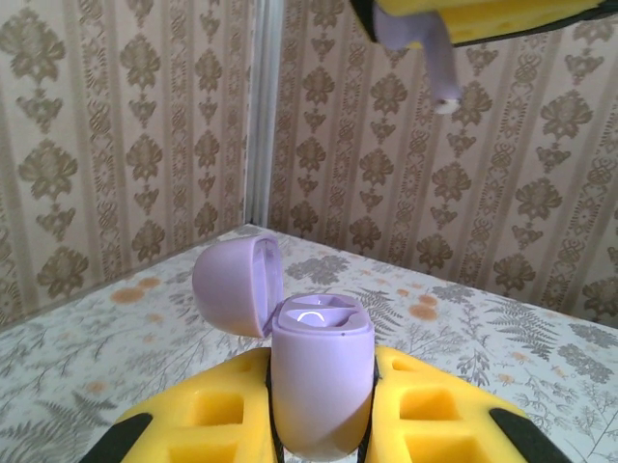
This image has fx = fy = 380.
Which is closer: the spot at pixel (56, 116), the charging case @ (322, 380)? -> charging case @ (322, 380)
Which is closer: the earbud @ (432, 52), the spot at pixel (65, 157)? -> earbud @ (432, 52)
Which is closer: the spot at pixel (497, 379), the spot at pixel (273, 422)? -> spot at pixel (273, 422)
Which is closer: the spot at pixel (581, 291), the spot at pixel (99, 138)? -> spot at pixel (99, 138)
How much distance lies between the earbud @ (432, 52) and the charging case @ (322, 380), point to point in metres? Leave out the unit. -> 0.074
